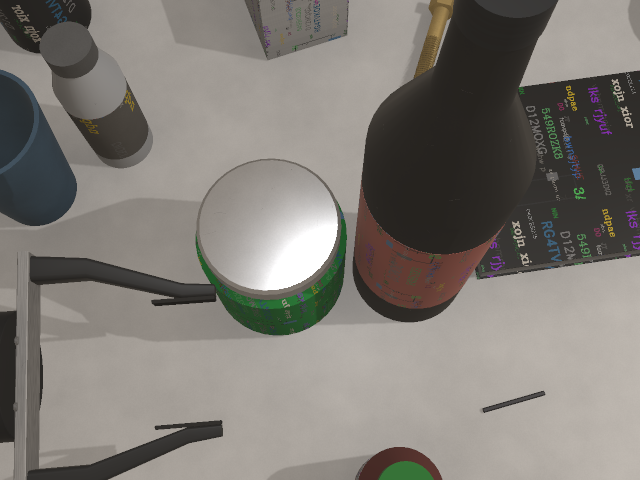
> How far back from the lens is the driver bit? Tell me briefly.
In this image, the depth of the driver bit is roughly 46.4 centimetres.
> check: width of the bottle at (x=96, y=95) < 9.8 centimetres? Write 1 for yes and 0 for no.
1
